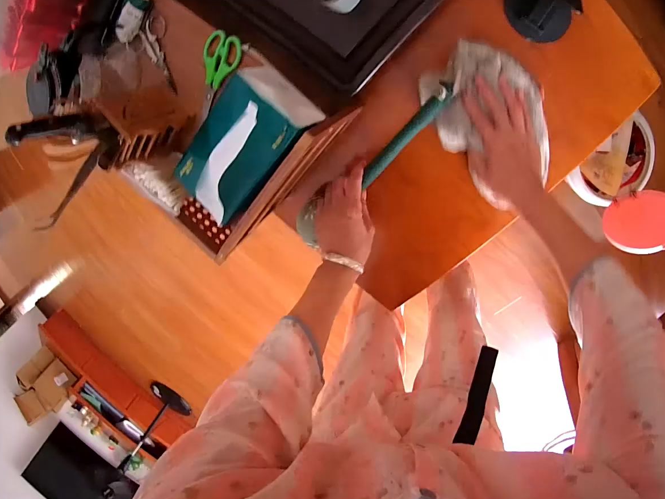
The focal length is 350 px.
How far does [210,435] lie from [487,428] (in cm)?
44.6

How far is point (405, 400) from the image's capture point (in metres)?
0.542

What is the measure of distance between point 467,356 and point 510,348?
0.836 meters

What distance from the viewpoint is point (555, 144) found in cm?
39.5

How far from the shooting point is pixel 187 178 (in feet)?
1.142

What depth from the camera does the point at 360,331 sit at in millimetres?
726

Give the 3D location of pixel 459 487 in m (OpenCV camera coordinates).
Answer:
(0.092, 0.180, 0.202)

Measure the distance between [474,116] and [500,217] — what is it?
0.182m

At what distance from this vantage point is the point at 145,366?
2.424m

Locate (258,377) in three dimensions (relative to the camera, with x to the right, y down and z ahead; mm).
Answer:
(-77, 133, 338)

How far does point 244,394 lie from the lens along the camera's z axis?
317mm

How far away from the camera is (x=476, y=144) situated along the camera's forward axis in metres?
0.405

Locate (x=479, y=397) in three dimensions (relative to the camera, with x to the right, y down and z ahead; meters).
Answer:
(0.221, 0.229, 0.461)

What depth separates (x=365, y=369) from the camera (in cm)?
61.4

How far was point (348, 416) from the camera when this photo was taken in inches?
21.15
